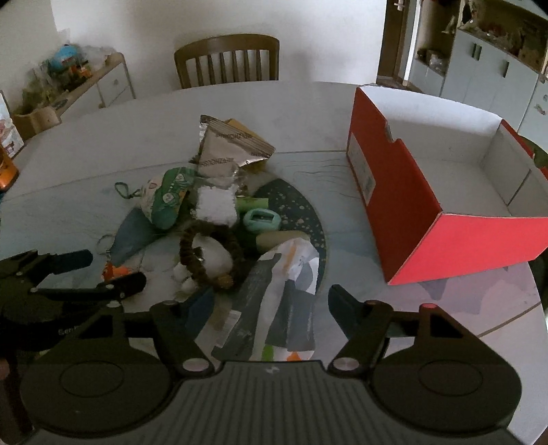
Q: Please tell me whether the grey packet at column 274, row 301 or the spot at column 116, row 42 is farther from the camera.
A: The spot at column 116, row 42.
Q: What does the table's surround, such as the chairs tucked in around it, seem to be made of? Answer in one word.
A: Wood
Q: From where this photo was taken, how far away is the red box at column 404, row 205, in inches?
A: 7.3 in.
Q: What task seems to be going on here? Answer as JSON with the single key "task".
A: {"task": "picking items from a pile on a table, perhaps to put them in a box"}
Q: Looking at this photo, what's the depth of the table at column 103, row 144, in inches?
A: 15.9 in.
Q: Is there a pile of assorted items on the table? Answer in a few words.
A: Yes, there is.
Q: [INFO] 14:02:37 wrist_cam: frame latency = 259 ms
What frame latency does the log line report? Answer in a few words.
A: 259 ms
